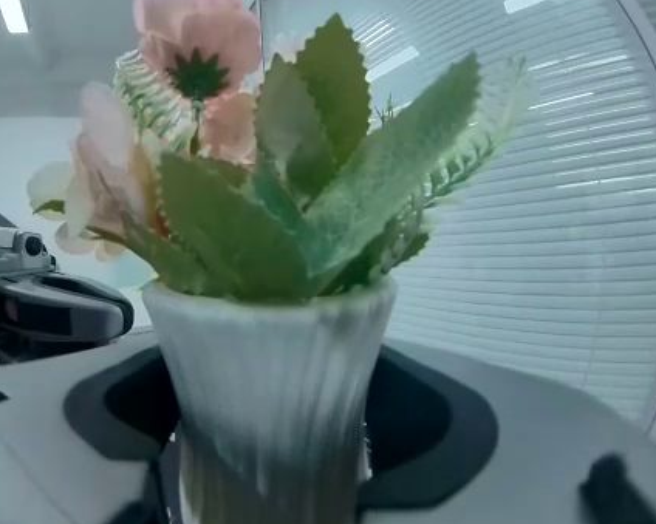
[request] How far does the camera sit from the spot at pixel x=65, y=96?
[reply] About 131.0cm.
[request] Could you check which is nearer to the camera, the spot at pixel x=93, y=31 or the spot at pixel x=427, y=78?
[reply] The spot at pixel x=427, y=78.
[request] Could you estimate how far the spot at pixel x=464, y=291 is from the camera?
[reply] About 47.2cm.
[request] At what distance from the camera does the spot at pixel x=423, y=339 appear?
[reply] About 54.6cm.
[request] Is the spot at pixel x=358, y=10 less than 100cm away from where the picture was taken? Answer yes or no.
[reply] Yes.
